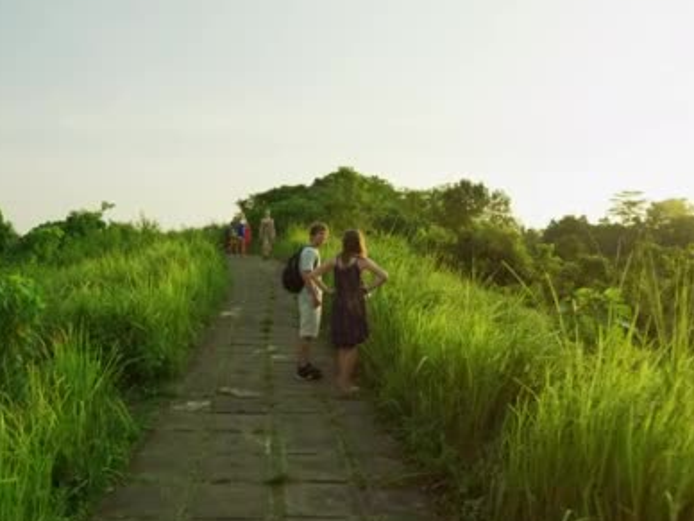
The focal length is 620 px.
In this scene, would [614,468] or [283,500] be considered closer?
[614,468]

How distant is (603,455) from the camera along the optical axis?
2821mm

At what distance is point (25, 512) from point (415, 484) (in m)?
2.36

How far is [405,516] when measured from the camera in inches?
144

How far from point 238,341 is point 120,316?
222 centimetres

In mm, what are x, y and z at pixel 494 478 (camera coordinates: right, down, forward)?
(787, 1181, 3502)

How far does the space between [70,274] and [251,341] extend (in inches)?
131

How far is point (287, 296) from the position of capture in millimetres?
12210

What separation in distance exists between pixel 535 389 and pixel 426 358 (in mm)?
890

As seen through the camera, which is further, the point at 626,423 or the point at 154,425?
the point at 154,425

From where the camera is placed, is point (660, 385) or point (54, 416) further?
point (54, 416)

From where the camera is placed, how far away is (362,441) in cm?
487

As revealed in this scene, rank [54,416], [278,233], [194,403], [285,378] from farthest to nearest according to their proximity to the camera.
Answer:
[278,233] → [285,378] → [194,403] → [54,416]

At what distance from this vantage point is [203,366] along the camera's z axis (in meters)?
6.94

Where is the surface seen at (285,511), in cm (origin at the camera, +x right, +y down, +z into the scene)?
(-36, 146, 363)

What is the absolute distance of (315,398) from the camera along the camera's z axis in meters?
5.94

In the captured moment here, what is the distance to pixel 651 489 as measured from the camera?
103 inches

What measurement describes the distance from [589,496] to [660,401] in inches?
21.0

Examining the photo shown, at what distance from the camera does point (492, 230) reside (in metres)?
26.0

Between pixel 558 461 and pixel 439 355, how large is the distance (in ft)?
6.55

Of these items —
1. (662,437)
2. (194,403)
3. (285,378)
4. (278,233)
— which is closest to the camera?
(662,437)

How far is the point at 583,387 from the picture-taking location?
3.15 metres

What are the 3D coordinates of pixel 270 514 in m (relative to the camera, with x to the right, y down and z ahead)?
(-0.44, 1.46, 3.57)
